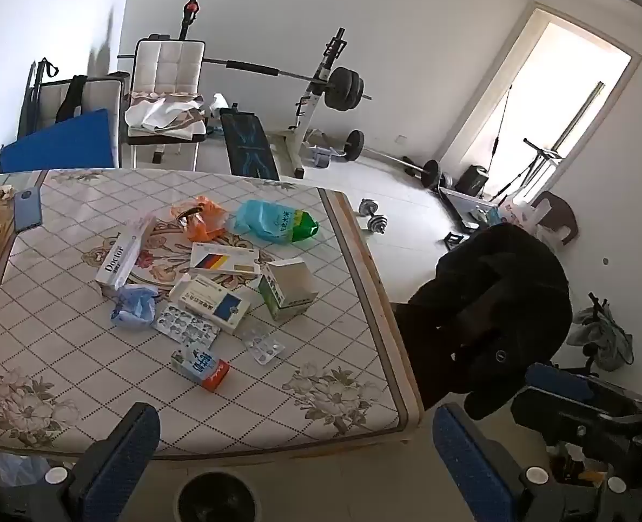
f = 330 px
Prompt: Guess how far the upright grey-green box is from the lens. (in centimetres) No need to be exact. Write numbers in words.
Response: Sixty centimetres

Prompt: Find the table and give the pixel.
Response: [363, 276]

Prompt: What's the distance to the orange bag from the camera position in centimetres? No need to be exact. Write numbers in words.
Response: Sixty-nine centimetres

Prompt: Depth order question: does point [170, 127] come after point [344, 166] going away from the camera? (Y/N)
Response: N

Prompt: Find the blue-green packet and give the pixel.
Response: [275, 222]

